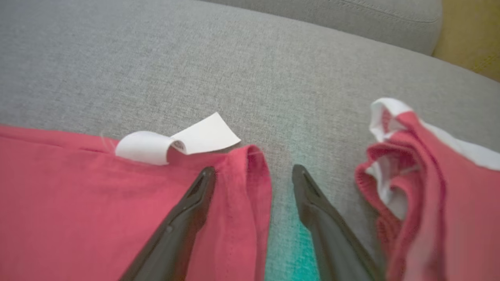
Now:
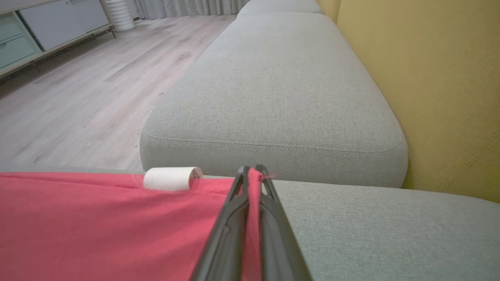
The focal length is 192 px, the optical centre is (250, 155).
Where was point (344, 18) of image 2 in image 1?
out of view
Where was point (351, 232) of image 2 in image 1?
[379, 65]
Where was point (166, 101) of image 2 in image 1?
out of view
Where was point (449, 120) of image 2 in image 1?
out of view
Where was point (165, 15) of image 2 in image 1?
out of view
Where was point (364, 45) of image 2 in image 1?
out of view
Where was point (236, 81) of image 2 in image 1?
out of view
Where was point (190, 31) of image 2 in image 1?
out of view
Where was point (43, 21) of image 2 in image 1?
out of view
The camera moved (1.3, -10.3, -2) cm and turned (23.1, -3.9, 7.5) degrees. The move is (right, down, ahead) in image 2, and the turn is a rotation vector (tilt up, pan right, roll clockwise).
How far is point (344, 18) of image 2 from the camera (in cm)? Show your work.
In image 1: out of view, so can't triangulate
Depth ≈ 88.9 cm
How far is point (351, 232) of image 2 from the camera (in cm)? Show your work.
In image 1: (379, 65)
Lens distortion: small
Corrected for the turn = (379, 65) rotated by (-23.1, 3.9, -7.5) degrees = (376, 131)
Shift in y = 131 − 232 = -101 px
Pixels from centre = 131 − 155 = -24 px
Depth = (focal length × move down − pixels from centre × move ahead) ÷ shift = (192 × (-10.3) − (-24) × (-2)) ÷ (-101) = (-1977.6 − 48) ÷ (-101) = -2025.6 ÷ (-101) = 20.1 cm
